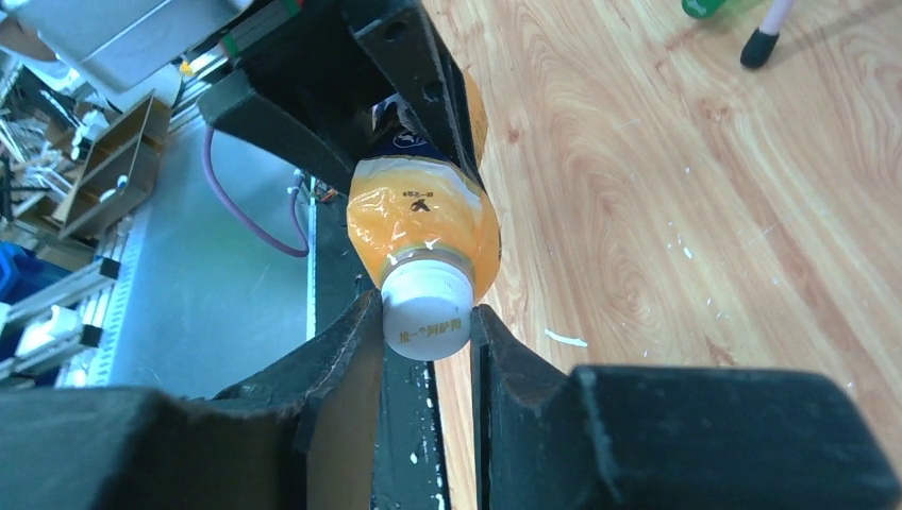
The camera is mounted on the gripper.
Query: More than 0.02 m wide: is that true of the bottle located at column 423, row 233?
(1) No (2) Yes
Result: (2)
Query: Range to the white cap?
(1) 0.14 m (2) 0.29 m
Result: (1)
